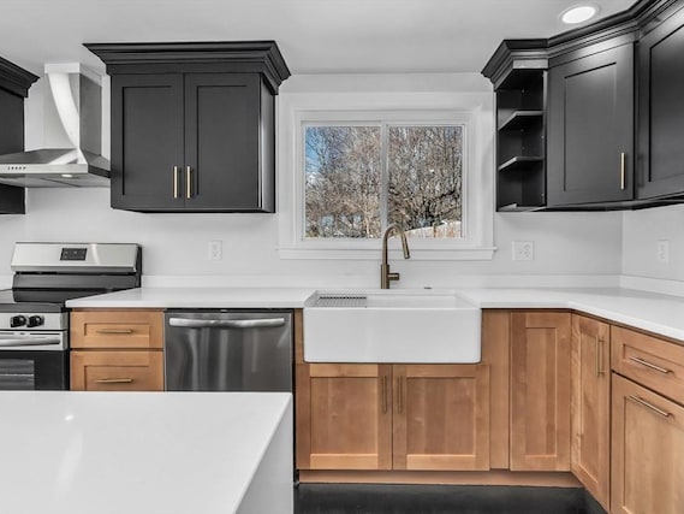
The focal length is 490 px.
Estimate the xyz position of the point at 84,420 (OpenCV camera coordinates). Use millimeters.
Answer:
(-389, 248, 759)

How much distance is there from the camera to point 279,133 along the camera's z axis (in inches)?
114

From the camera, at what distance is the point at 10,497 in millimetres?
519

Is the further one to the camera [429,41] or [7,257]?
[7,257]

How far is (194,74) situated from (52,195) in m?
1.19

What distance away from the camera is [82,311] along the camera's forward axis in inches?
89.3

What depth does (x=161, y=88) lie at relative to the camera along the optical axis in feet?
8.38

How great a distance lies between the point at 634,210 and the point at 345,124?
1.70 meters

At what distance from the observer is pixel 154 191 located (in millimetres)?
2582

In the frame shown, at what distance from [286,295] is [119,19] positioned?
1454 millimetres

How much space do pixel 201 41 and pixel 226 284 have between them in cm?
130

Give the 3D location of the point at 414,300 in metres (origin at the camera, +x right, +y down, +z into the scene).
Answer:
(0.40, 0.24, 2.73)

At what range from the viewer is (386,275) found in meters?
2.75

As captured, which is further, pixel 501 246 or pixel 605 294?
pixel 501 246

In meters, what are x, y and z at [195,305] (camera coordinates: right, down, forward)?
(-0.65, 0.21, 2.22)

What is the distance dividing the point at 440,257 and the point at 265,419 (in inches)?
86.6

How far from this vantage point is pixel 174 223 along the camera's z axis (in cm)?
293

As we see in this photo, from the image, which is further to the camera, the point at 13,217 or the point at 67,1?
the point at 13,217

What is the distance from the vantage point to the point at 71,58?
2711 mm

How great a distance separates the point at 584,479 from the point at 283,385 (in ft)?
4.38

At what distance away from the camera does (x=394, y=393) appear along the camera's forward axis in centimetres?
219
